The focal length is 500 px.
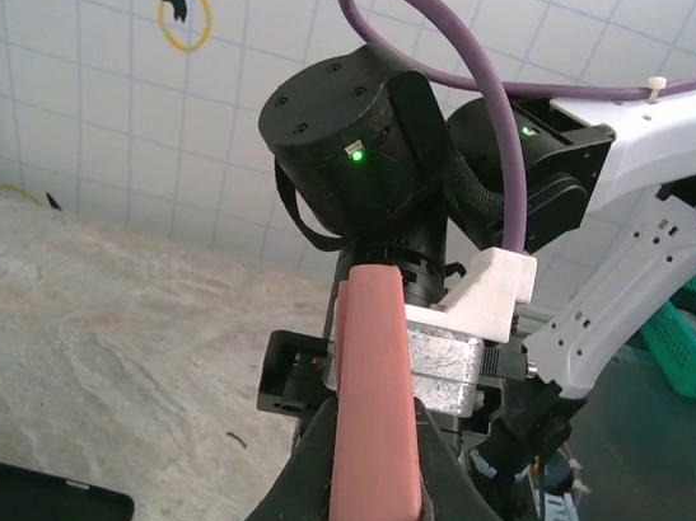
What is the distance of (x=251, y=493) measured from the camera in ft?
1.502

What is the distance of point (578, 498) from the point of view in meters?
0.544

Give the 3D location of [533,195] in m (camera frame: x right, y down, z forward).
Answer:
(0.089, -0.031, 0.235)

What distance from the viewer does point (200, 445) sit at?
0.483 metres

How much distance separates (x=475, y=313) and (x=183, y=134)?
26.02 inches

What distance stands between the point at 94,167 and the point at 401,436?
0.797 metres

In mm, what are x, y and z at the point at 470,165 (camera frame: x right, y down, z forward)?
(62, -48, 252)

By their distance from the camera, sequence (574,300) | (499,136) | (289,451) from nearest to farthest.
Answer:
1. (499,136)
2. (574,300)
3. (289,451)

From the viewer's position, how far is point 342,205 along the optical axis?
8.40 inches

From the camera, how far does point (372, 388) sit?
8.1 centimetres

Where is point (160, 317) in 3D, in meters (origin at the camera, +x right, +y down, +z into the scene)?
(-0.224, 0.068, 0.606)

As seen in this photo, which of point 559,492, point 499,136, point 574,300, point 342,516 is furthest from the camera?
point 559,492

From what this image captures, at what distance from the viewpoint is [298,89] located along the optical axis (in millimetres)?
219

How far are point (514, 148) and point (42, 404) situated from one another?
491mm

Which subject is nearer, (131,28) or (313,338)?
(313,338)

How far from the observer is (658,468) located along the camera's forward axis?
2.000 feet

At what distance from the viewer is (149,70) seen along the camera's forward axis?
26.32 inches

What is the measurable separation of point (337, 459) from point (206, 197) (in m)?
0.736

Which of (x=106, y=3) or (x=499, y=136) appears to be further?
(x=106, y=3)

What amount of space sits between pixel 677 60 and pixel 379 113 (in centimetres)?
61.8

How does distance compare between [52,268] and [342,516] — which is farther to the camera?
[52,268]

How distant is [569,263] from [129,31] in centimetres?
71.7

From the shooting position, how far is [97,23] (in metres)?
0.641
